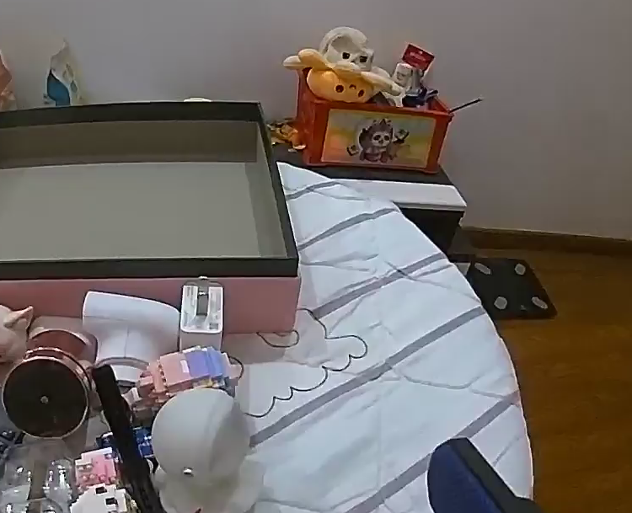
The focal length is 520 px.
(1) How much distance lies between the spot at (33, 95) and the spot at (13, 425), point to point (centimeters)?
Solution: approximately 117.0 cm
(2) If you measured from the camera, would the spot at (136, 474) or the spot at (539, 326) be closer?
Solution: the spot at (136, 474)
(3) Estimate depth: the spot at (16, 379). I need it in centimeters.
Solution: approximately 21.7 cm
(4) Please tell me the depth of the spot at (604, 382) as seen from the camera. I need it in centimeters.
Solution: approximately 134.7 cm
